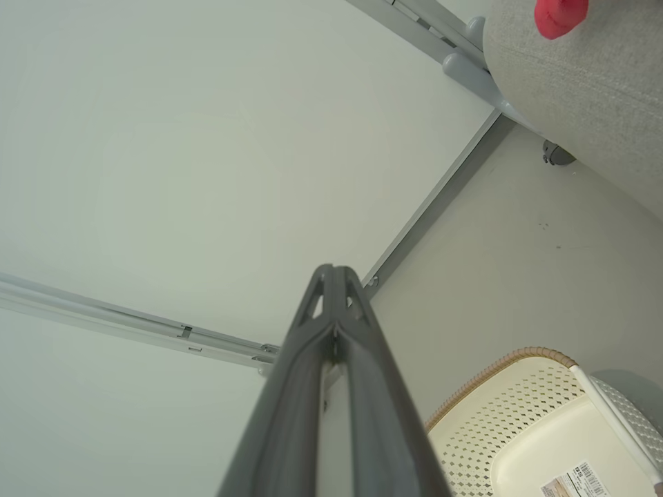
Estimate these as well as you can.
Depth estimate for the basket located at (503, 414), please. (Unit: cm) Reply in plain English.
The distance from the camera to the basket located at (503, 414) is 47.8 cm.
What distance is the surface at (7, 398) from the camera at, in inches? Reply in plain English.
Along the camera's viewing axis, the surface at (7, 398) is 32.3 in out.
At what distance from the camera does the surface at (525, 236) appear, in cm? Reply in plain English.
The depth of the surface at (525, 236) is 64.4 cm.
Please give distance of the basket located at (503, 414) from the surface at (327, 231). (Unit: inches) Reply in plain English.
Between the basket located at (503, 414) and the surface at (327, 231), the distance is 21.8 in.
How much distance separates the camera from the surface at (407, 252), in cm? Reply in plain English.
From the viewpoint of this photo, the surface at (407, 252) is 98.2 cm away.
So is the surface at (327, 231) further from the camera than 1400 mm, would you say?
No
